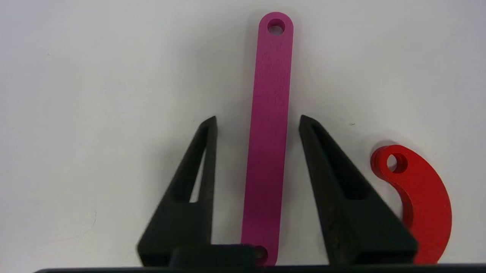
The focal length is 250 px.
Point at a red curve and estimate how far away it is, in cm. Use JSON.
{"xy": [421, 197], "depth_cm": 11.7}
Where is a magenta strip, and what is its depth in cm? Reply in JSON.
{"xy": [267, 129], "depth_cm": 12.2}
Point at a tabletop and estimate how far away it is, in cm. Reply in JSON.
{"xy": [95, 95], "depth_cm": 13.5}
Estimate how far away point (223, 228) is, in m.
0.12
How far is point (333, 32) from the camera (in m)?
0.14
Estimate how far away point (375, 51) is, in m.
0.13
